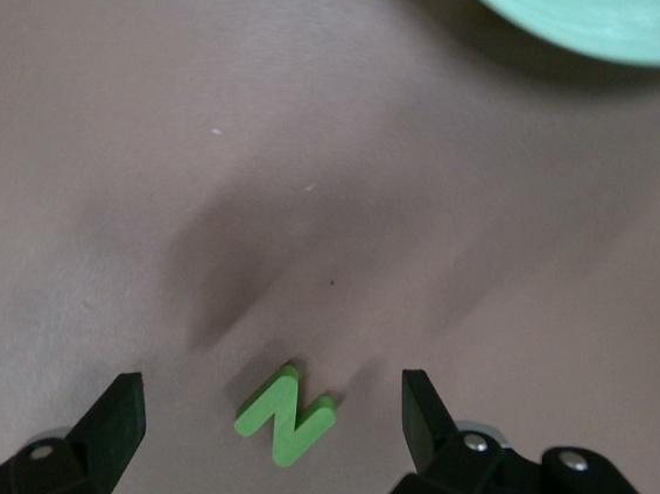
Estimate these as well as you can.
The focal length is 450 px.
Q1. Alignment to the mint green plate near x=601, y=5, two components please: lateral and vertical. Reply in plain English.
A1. I'd say 11.4 cm to the right and 13.3 cm up.

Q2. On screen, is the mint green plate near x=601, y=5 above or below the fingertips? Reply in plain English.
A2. The mint green plate near x=601, y=5 appears above the fingertips in the frame.

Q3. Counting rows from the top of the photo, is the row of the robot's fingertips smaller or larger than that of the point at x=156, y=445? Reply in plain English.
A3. The row number is smaller for the robot's fingertips.

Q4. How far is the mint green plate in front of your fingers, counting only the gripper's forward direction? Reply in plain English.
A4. Something like 0.5 cm.

